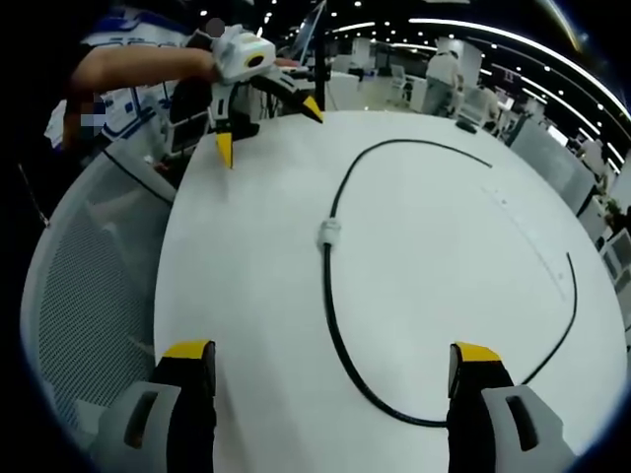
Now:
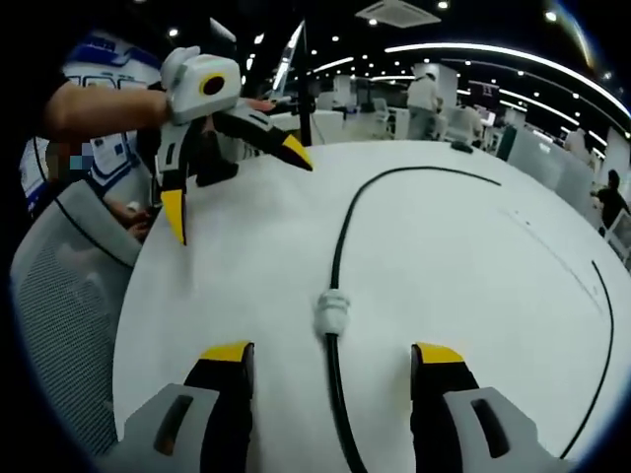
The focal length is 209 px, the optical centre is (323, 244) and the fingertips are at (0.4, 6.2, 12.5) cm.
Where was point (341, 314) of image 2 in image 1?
[334, 233]
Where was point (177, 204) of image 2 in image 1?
[228, 142]
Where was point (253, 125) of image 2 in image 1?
[282, 87]
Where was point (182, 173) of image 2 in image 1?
[230, 122]
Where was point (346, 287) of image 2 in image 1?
[340, 221]
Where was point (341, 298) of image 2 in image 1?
[336, 223]
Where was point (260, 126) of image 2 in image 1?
[288, 88]
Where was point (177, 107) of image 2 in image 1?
[226, 74]
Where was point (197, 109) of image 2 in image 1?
[241, 75]
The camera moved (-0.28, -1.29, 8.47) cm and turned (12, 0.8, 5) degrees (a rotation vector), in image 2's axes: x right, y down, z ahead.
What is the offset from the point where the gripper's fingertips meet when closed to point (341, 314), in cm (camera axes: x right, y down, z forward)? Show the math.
Same point in image 1: (334, 233)
Lens distortion: small
With the camera's turn undone = (334, 233) rotated by (-12, -0.8, -5) degrees = (332, 276)
Disparity in y = 276 - 314 = -38 px
Pixels from centre = 276 - 244 = 32 px
Depth = (focal length * move down - pixels from centre * move ahead) / disparity = (209 * (-1.29) - 32 * 8.47) / (-38) = (-269.61 - 271.04) / (-38) = -540.65 / (-38) = 14.2 cm
Right of the camera: about 1.3 cm
Down from the camera: about 5.0 cm
From the fingertips = (right, down, depth) - fingertips = (1.3, 5.0, 14.2) - (0.4, 6.2, 12.5) = (0.9, -1.2, 1.7) cm
Between the fingers? no
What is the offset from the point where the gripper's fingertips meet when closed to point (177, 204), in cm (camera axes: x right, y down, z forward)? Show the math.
Same point in image 1: (228, 142)
Lens distortion: too large to triangulate
Depth by eye: about 14.4 cm
Right of the camera: about -12.4 cm
Down from the camera: about -3.4 cm
From the fingertips = (right, down, depth) - fingertips = (-12.4, -3.4, 14.4) - (0.4, 6.2, 12.5) = (-12.8, -9.6, 1.9) cm
Between the fingers? no
